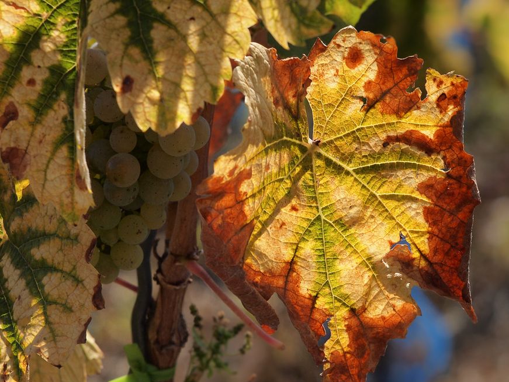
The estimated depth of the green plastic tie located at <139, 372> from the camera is 47.2 cm.
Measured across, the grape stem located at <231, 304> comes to 0.4 cm.
